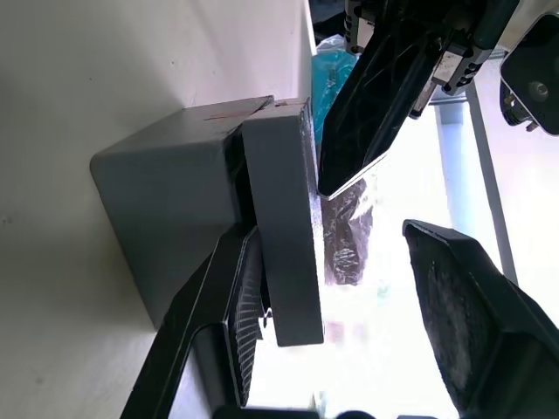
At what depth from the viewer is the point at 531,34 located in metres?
0.125

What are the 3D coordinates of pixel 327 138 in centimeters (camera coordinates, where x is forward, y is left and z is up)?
(11.6, -1.6, 2.3)

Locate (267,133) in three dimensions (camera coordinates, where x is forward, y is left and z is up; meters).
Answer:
(0.090, 0.003, 0.020)

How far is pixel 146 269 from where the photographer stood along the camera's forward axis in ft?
0.343

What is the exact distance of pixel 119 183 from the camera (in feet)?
0.303

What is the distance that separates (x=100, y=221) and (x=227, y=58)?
14.2 cm

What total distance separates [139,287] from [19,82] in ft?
0.212

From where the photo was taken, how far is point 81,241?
89 mm

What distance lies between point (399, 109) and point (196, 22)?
0.356 feet

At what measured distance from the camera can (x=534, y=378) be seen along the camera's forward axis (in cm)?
5.8

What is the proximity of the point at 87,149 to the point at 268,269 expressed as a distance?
0.200 feet

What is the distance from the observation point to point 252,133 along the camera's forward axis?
9.0 centimetres

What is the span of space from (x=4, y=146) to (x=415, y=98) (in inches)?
4.70

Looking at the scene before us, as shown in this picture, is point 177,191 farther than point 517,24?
No

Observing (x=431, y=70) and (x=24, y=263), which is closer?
(x=24, y=263)

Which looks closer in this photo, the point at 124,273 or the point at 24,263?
the point at 24,263

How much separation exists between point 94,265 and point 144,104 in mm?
59

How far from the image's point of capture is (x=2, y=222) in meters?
0.071

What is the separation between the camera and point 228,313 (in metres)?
0.063

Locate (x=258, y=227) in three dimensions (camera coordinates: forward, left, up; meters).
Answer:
(0.099, 0.006, -0.006)

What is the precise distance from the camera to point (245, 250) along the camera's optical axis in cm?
8.6
